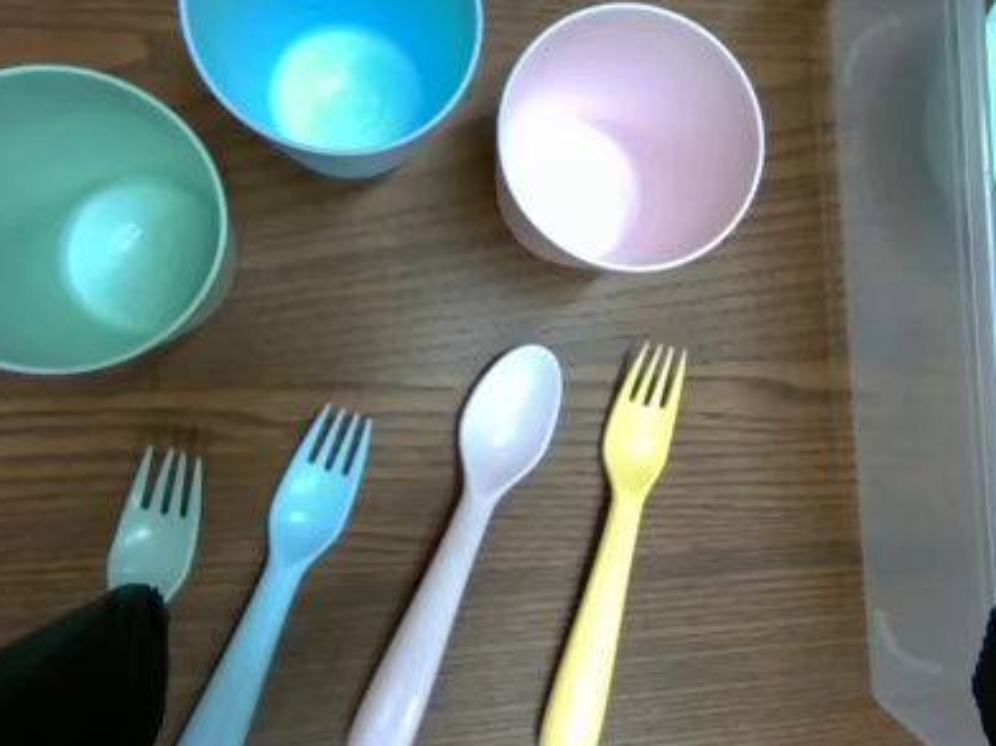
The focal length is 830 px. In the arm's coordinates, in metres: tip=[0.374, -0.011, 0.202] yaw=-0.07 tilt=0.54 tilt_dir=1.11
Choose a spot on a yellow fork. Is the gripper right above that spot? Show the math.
Yellow fork: at (640, 423)
Where the gripper would land: (446, 448)
Gap right in the picture ≈ 0.071 m
Gap up in the picture ≈ 0.009 m
Picture right, in the arm's axes = (cos(yaw), sin(yaw)) = (cos(-0.07), sin(-0.07)) = (0.998, -0.070)
Picture up, in the arm's axes = (-sin(yaw), cos(yaw)) = (0.070, 0.998)
Move = gap right * picture right + gap up * picture up = 0.071 * (0.998, -0.070) + 0.009 * (0.070, 0.998) = (0.071, 0.004) m
Goal = tip + move = (0.374, -0.011) + (0.071, 0.004) = (0.445, -0.007) m
Distance to move = sqrt(0.071^2 + 0.004^2) = 0.071 m
Lined up (within 0.02 m)? 0.071 >= 0.02, so no
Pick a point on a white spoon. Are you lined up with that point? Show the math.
White spoon: at (510, 413)
Where the gripper would land: (446, 448)
Gap right in the picture ≈ 0.022 m
Gap up in the picture ≈ 0.013 m
Picture right, in the arm's axes = (cos(yaw), sin(yaw)) = (cos(-0.07), sin(-0.07)) = (0.998, -0.070)
Picture up, in the arm's axes = (-sin(yaw), cos(yaw)) = (0.070, 0.998)
Move = gap right * picture right + gap up * picture up = 0.022 * (0.998, -0.070) + 0.013 * (0.070, 0.998) = (0.023, 0.011) m
Goal = tip + move = (0.374, -0.011) + (0.023, 0.011) = (0.397, 0.000) m
Distance to move = sqrt(0.023^2 + 0.011^2) = 0.025 m
Lined up (within 0.02 m)? 0.025 >= 0.02, so no
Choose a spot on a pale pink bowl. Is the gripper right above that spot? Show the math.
Pale pink bowl: at (630, 120)
Where the gripper would land: (446, 448)
Gap right in the picture ≈ 0.059 m
Gap up in the picture ≈ 0.116 m
Picture right, in the arm's axes = (cos(yaw), sin(yaw)) = (cos(-0.07), sin(-0.07)) = (0.998, -0.070)
Picture up, in the arm's axes = (-sin(yaw), cos(yaw)) = (0.070, 0.998)
Move = gap right * picture right + gap up * picture up = 0.059 * (0.998, -0.070) + 0.116 * (0.070, 0.998) = (0.067, 0.112) m
Goal = tip + move = (0.374, -0.011) + (0.067, 0.112) = (0.441, 0.101) m
Distance to move = sqrt(0.067^2 + 0.112^2) = 0.131 m
Lined up (within 0.02 m)? 0.131 >= 0.02, so no
